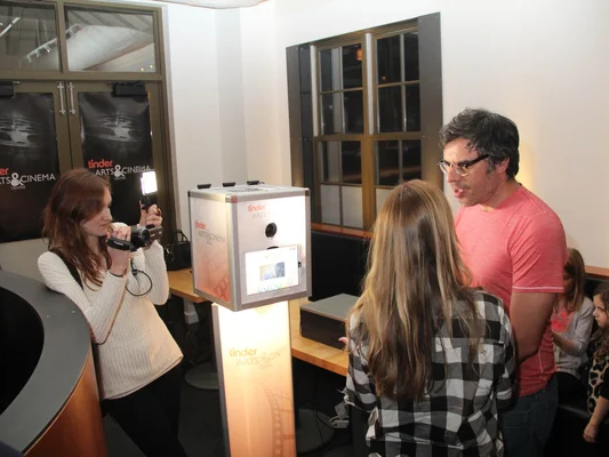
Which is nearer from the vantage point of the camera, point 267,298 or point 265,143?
point 267,298

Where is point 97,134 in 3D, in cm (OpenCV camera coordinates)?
(-186, -85, 548)

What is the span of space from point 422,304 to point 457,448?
0.38 m

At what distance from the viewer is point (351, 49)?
525 centimetres

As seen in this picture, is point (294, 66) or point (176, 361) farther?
point (294, 66)

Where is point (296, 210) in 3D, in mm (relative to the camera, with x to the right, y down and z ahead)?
(-32, -71, 2422)

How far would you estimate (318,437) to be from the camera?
356 centimetres

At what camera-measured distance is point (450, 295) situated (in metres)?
1.36

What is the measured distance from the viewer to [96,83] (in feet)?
17.9

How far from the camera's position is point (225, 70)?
5916 millimetres

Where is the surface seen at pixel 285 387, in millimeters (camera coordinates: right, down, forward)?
(-84, 687, 2613)

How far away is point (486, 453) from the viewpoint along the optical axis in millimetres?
1471

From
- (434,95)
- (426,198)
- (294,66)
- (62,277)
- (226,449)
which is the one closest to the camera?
(426,198)

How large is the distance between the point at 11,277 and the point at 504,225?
1879mm

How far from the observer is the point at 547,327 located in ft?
5.73

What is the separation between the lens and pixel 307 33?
551cm

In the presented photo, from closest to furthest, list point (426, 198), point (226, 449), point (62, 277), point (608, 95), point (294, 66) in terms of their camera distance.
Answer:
point (426, 198), point (62, 277), point (226, 449), point (608, 95), point (294, 66)

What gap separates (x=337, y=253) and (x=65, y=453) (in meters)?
3.77

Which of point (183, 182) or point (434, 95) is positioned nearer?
point (434, 95)

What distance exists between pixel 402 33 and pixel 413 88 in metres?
0.43

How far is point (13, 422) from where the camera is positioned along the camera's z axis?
3.75ft

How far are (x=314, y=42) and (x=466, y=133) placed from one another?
4.01 metres

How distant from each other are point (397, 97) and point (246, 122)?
175 cm
